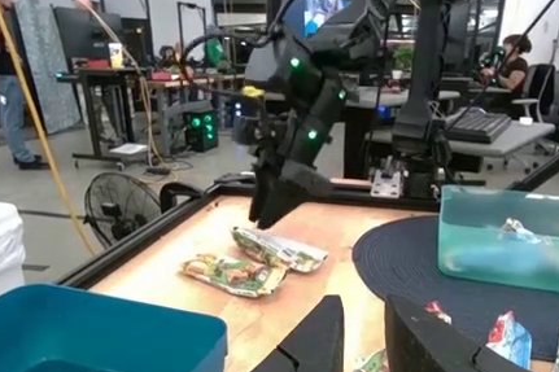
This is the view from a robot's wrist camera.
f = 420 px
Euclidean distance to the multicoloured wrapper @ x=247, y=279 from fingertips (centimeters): 37
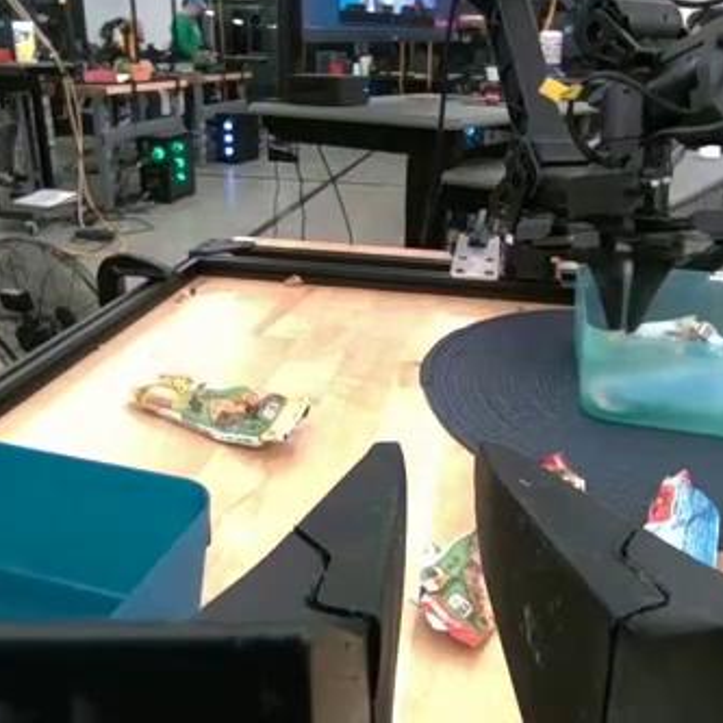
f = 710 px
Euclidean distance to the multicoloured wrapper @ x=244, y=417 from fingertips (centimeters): 37
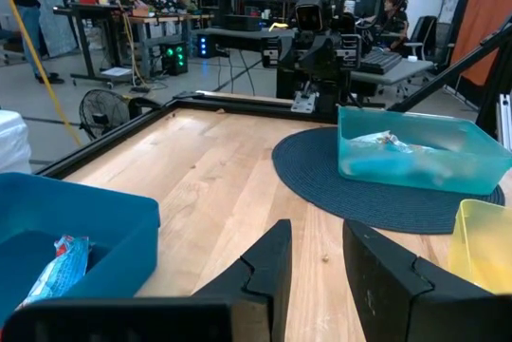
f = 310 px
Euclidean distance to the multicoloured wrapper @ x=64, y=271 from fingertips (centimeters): 24
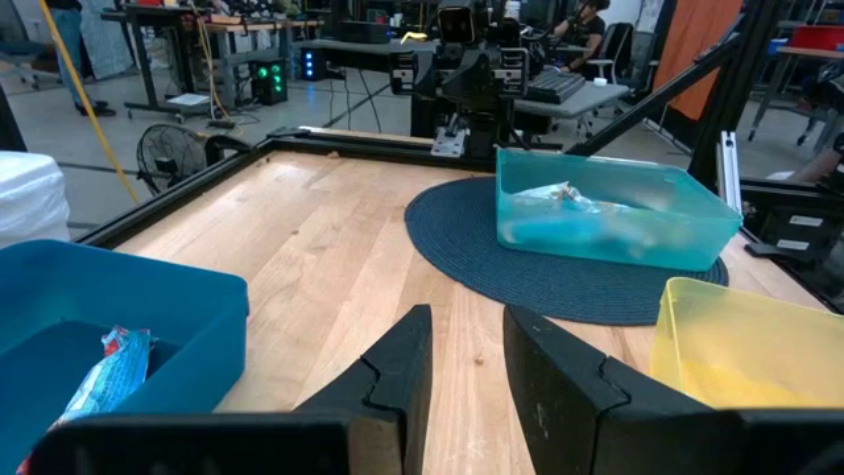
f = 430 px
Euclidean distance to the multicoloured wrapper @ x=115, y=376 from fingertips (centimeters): 24
